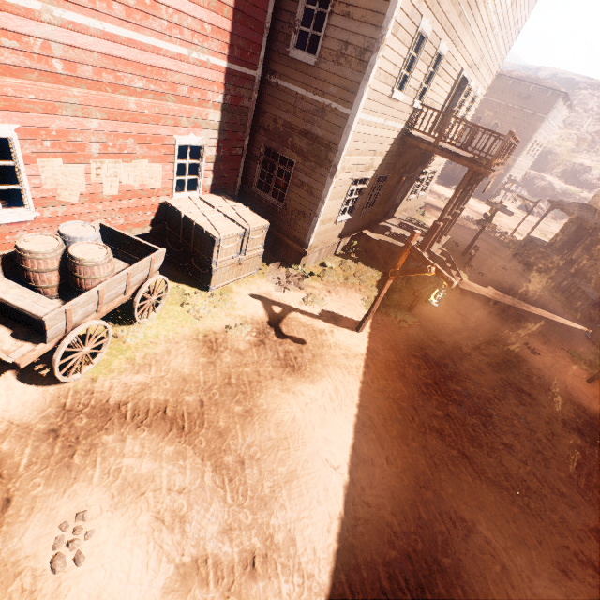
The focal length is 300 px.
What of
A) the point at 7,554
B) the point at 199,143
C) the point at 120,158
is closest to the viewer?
the point at 7,554

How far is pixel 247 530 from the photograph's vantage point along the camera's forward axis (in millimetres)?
4535

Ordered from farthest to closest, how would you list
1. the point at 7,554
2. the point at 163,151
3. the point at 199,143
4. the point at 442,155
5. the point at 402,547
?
the point at 442,155 → the point at 199,143 → the point at 163,151 → the point at 402,547 → the point at 7,554

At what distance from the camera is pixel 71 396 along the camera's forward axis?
523 centimetres

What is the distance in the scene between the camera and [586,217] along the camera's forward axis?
719 inches

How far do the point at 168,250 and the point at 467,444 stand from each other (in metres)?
9.34

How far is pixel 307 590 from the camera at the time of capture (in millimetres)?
4215

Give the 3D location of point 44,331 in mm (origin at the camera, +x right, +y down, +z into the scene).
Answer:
(-3842, 472, 4512)

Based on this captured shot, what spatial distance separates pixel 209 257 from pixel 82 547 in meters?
5.82

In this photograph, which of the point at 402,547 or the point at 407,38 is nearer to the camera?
the point at 402,547

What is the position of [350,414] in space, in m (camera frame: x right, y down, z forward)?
(1.12, 2.56, 6.68)

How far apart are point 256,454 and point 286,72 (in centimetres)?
945

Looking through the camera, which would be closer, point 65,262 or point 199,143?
point 65,262

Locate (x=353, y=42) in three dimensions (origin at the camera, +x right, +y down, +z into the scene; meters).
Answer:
(1.26, -6.04, 7.04)

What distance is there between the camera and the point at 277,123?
29.3 ft

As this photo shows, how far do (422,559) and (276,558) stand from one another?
248cm

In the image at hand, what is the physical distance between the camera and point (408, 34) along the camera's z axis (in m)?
7.36

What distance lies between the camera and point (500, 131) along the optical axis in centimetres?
3262

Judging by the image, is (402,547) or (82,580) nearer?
(82,580)

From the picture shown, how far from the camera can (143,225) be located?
802cm

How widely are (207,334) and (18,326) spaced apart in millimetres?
3347

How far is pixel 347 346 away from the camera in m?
8.39

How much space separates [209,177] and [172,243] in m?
2.22
